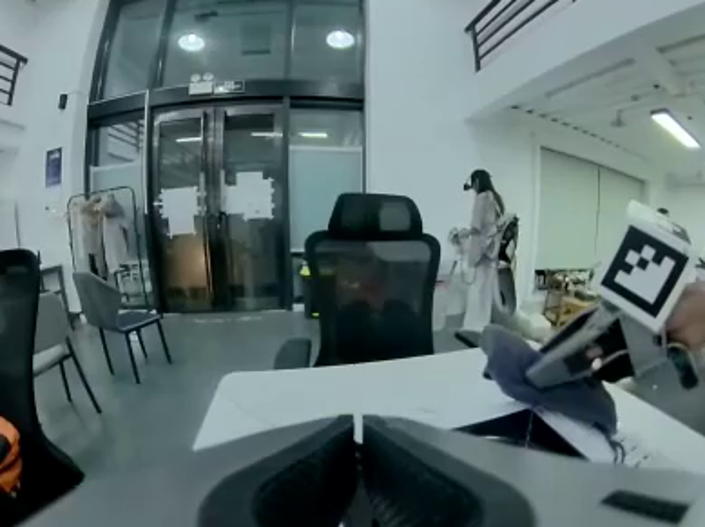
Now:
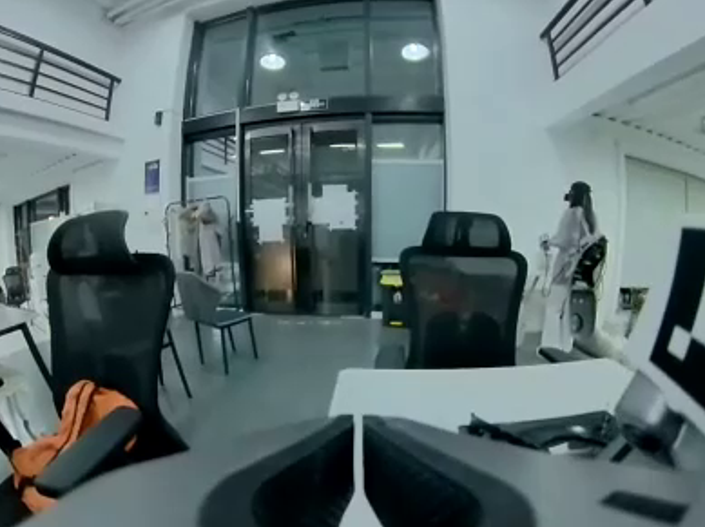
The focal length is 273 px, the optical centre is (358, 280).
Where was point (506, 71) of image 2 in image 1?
[429, 61]
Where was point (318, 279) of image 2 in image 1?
[236, 273]
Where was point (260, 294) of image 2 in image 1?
[174, 292]
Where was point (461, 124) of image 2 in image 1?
[381, 111]
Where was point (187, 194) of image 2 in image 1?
[91, 185]
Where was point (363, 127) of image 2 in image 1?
[280, 112]
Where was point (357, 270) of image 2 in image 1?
[277, 262]
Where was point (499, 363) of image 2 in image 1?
[417, 351]
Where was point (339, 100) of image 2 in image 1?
[256, 83]
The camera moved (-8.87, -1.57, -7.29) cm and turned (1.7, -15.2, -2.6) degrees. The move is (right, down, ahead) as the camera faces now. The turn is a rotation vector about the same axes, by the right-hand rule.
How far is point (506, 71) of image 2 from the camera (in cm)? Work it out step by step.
Same point in image 1: (429, 61)
Lens distortion: too large to triangulate
Depth by eye ~ 247.1 cm
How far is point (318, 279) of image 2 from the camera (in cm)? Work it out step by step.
Same point in image 1: (236, 273)
Lens distortion: small
With the camera's turn undone = (236, 273) rotated by (-1.7, 15.2, 2.6) degrees = (316, 278)
Disparity in x = 316 - 318 = -2 px, too small to triangulate
Depth by eye ~ 339.9 cm
